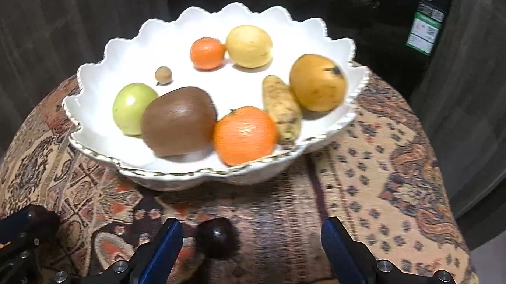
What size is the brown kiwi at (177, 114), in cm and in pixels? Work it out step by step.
Physical size ≈ 5.2 cm
Edge pixels: (176, 89), (181, 157)
Size in pixels = sqrt((181 - 176)^2 + (157 - 89)^2) = 68 px
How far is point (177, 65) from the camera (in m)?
0.270
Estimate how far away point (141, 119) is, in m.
0.164
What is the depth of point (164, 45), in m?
0.264
